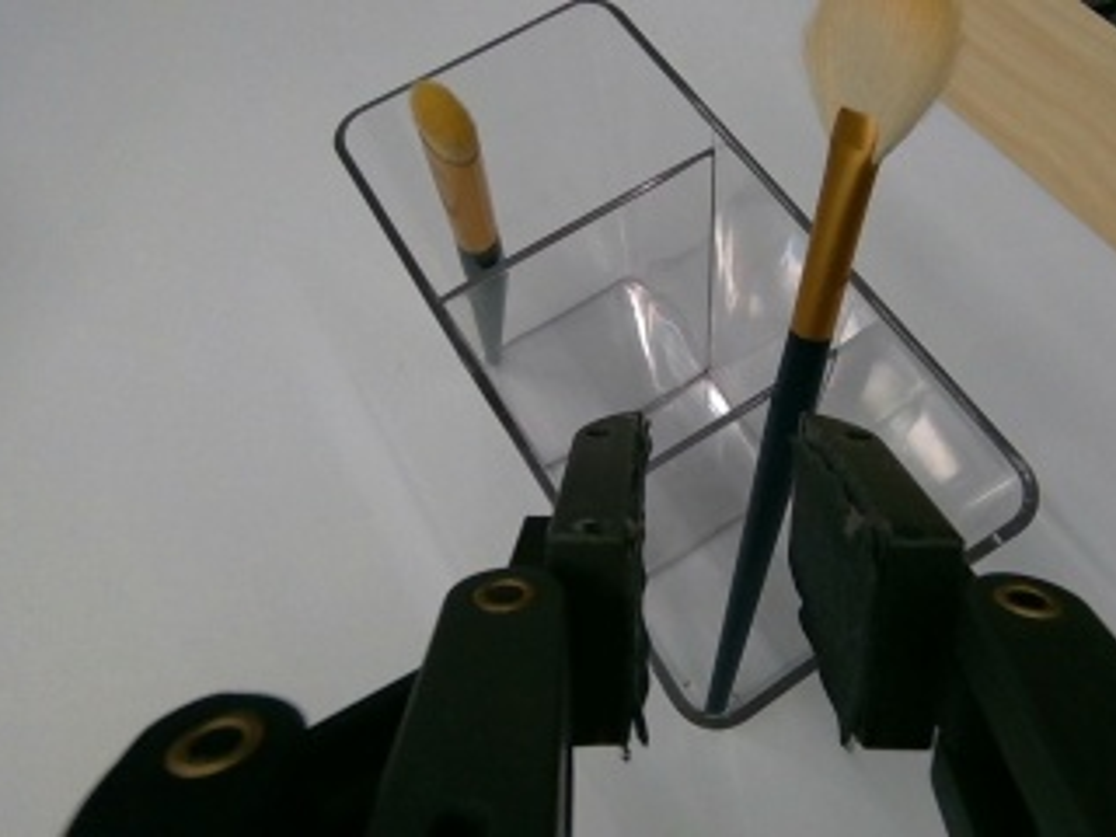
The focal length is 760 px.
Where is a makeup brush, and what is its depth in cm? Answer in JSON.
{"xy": [877, 68], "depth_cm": 10.3}
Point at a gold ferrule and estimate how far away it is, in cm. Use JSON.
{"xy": [849, 183], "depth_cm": 10.7}
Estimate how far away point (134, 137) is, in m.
0.29
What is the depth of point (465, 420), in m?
0.23
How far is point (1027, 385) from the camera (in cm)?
22.5
